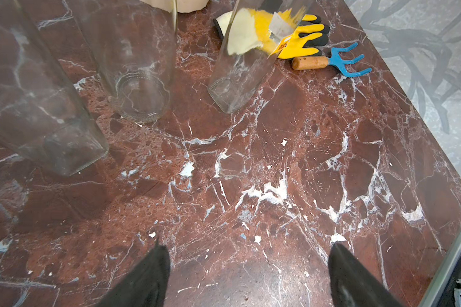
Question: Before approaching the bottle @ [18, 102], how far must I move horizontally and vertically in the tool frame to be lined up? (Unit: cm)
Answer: 13.0 centimeters left / 5.2 centimeters up

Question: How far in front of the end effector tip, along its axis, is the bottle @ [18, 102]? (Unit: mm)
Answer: approx. 51 millimeters

